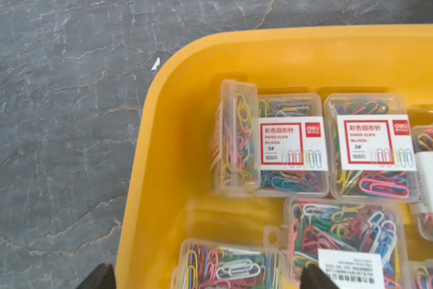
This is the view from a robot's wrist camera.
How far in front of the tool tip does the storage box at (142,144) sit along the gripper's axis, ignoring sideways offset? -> About 0.071 metres
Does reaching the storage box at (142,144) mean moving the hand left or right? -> Left
